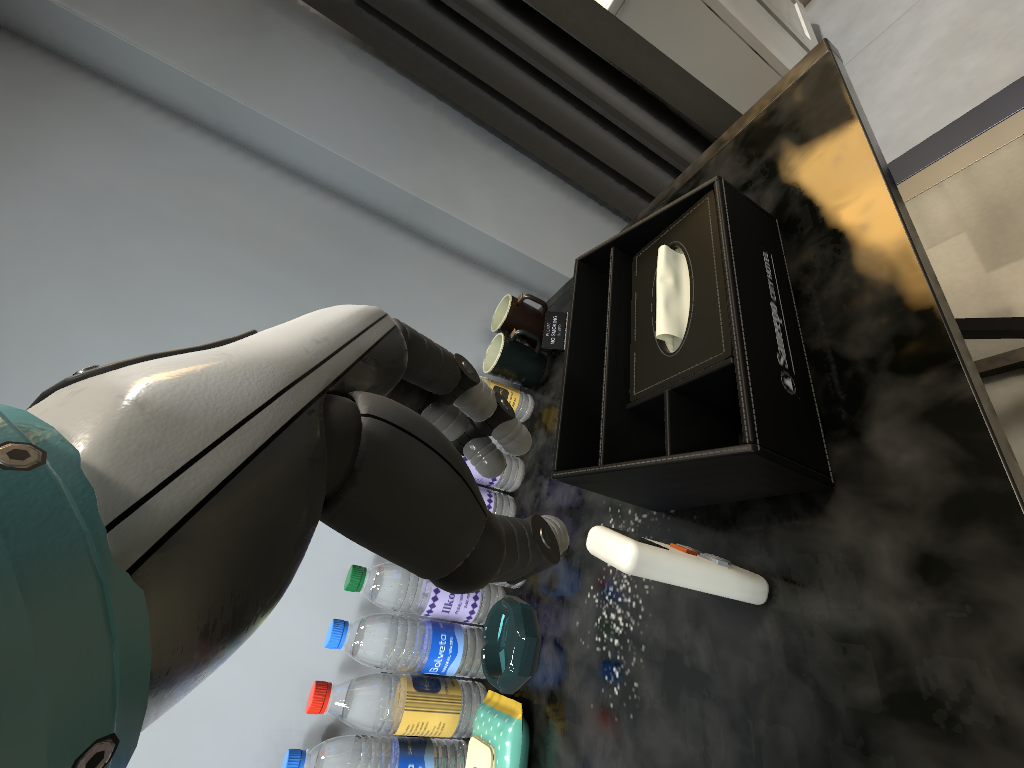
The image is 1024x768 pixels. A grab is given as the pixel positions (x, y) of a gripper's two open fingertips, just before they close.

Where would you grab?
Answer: [[633, 587], [648, 523]]

